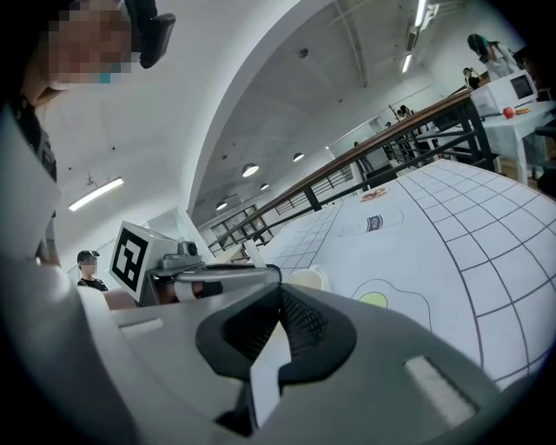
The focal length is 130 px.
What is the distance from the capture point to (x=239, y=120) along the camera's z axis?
277.2 cm

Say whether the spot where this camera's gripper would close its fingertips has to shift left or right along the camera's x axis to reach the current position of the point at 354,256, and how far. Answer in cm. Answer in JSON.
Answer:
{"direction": "right", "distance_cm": 17.0}

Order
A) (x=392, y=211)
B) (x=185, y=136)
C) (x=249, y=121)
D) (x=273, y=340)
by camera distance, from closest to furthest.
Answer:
(x=273, y=340), (x=392, y=211), (x=185, y=136), (x=249, y=121)

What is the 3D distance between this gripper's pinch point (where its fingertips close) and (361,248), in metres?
0.26

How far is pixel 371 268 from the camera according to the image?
203mm

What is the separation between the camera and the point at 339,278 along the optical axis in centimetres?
23.1

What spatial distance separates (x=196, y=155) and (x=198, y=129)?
388mm

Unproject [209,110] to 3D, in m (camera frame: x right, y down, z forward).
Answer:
(-0.782, -1.230, 1.122)

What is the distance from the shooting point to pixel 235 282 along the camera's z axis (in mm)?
117

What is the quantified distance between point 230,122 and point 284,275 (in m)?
3.66

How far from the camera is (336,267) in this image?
26.7cm

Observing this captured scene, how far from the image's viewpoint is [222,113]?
3.701ft

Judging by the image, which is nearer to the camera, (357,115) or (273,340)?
(273,340)

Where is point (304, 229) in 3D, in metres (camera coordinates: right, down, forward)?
(0.126, 0.044, 0.653)

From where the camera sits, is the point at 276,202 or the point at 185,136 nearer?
the point at 276,202

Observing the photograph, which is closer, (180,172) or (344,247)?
(344,247)

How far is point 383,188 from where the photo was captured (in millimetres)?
496

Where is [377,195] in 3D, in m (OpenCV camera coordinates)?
(0.415, -0.107, 0.479)

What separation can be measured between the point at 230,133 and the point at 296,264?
3.84 meters

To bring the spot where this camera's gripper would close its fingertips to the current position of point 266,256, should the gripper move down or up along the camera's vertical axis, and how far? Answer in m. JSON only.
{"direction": "down", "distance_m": 0.116}

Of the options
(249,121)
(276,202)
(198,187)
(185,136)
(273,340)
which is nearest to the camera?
(273,340)

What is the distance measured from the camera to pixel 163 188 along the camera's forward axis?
2831 millimetres

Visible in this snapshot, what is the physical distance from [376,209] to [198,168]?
2329mm

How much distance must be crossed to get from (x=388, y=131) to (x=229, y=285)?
93.1 centimetres

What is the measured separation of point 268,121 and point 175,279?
4.42 m

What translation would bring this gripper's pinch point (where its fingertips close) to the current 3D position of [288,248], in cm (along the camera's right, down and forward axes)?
(4.6, 6.2, 42.8)

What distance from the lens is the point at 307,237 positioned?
1.722ft
